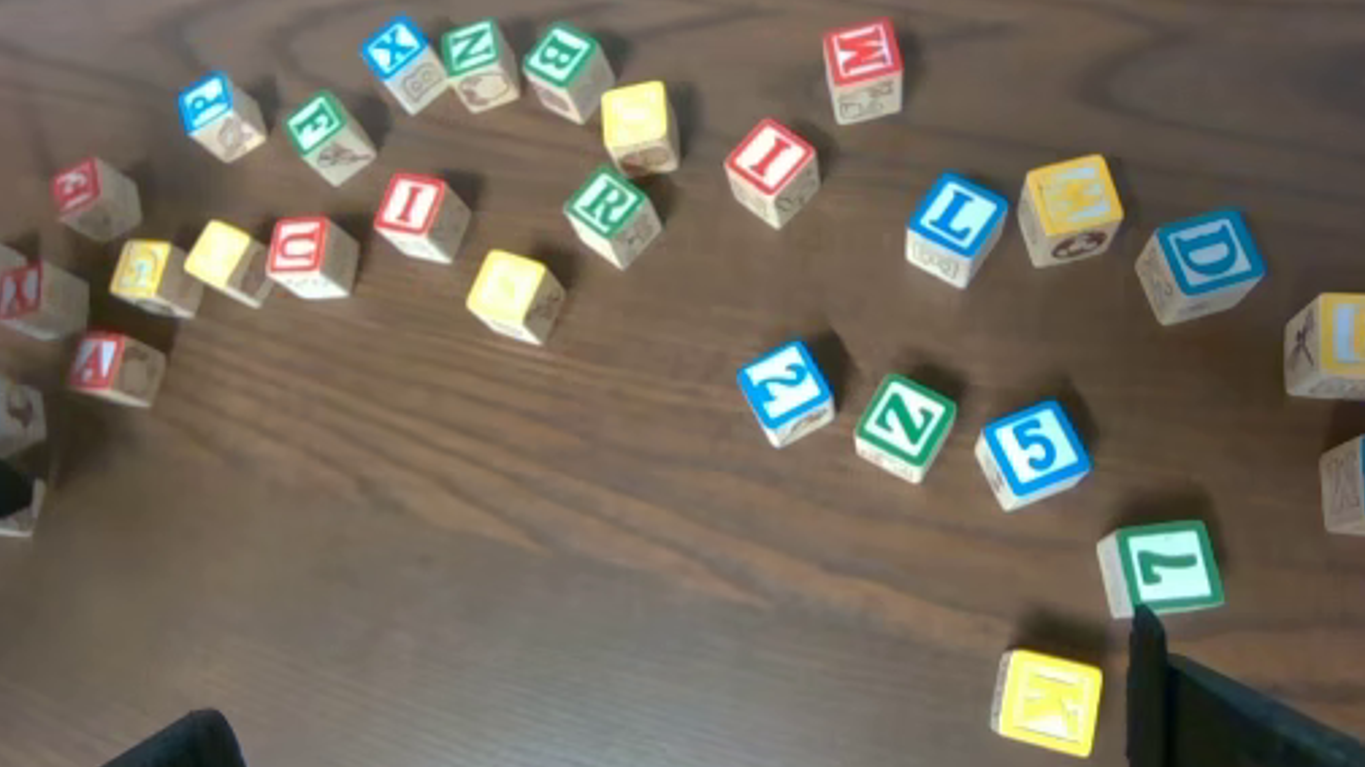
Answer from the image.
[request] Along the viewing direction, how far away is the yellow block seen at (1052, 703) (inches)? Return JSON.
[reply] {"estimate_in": 12.0}
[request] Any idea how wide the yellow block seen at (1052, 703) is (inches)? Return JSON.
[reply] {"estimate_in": 1.4}
